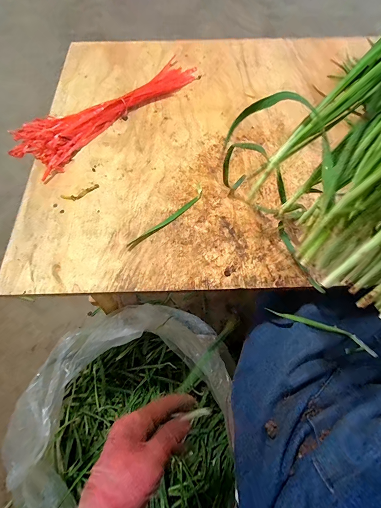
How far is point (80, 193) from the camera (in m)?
0.429
